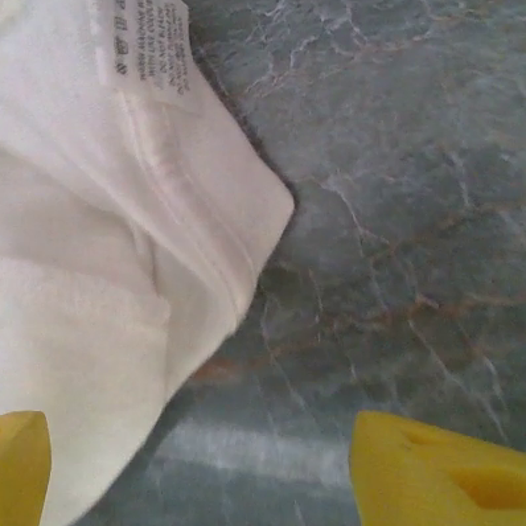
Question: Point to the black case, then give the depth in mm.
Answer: can't see any black case

